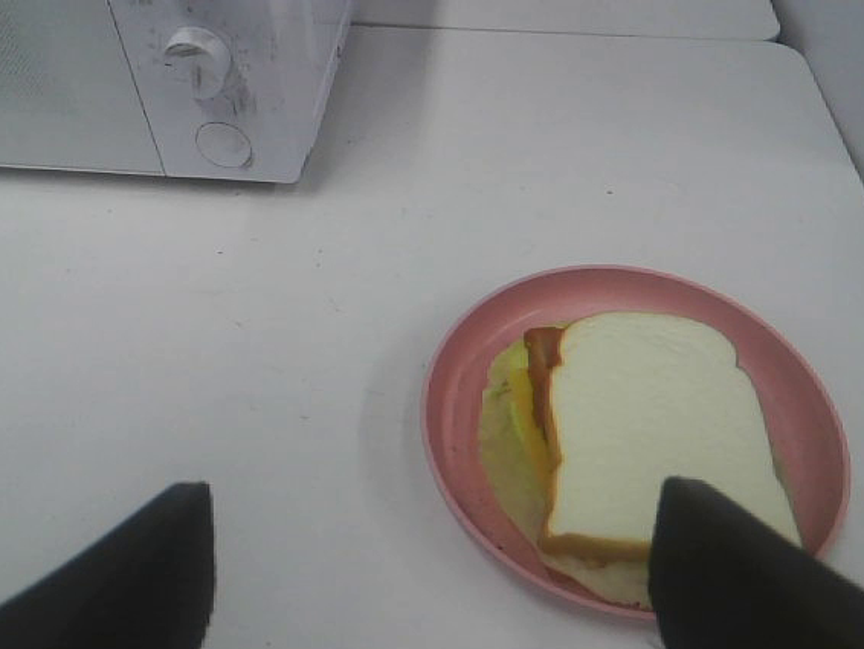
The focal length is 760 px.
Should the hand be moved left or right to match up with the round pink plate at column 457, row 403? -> right
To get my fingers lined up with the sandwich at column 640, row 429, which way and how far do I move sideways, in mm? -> 102 mm right
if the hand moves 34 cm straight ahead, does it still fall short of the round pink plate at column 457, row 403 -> no
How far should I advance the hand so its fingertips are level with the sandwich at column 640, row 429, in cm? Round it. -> 22 cm
